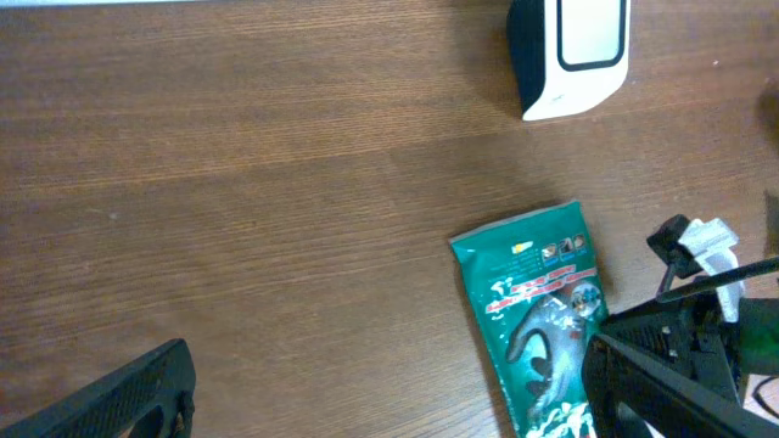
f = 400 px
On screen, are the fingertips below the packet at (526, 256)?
Yes.

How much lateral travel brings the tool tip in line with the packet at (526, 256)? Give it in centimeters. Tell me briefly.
Approximately 12.7 centimetres to the right.

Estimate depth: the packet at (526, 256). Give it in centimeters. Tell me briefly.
37.0 centimetres.

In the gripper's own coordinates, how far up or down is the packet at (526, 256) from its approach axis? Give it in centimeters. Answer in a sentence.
You'd move 12.2 centimetres down.

